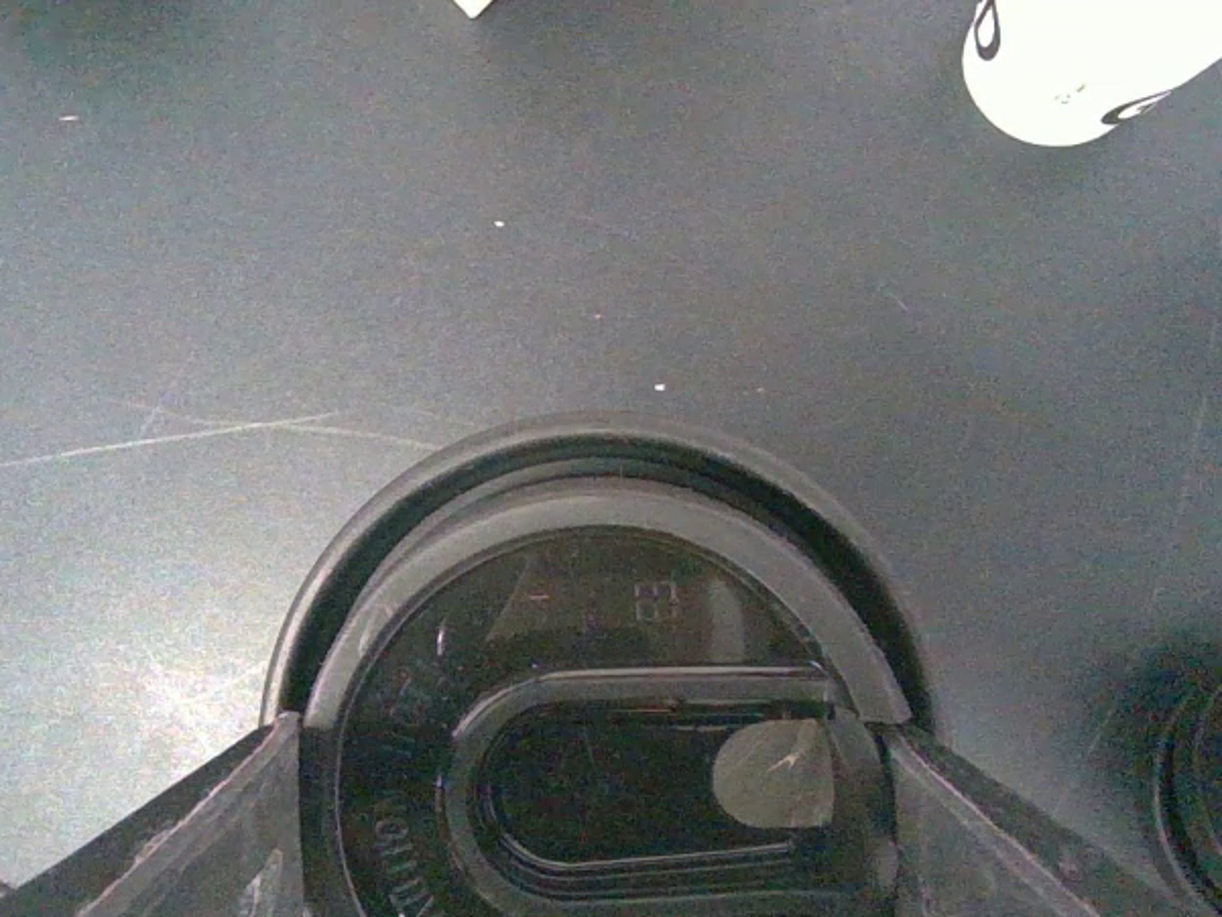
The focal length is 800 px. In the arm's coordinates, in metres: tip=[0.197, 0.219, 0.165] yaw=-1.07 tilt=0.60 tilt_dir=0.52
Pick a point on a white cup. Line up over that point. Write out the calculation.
White cup: at (1056, 70)
Going straight down, the gripper lands at: (586, 765)
Gap right in the image ~ 0.139 m
Gap up in the image ~ 0.176 m
Image right, in the arm's axes = (cos(yaw), sin(yaw)) = (cos(-1.07), sin(-1.07)) = (0.480, -0.877)
Image up, in the arm's axes = (-sin(yaw), cos(yaw)) = (0.877, 0.480)
Move = gap right * image right + gap up * image up = 0.139 * (0.480, -0.877) + 0.176 * (0.877, 0.480) = (0.221, -0.037) m
Goal = tip + move = (0.197, 0.219) + (0.221, -0.037) = (0.418, 0.182) m
Distance to move = sqrt(0.221**2 + (-0.037)**2) = 0.224 m
Lined up already (within 0.02 m)? 0.224 >= 0.02, so no
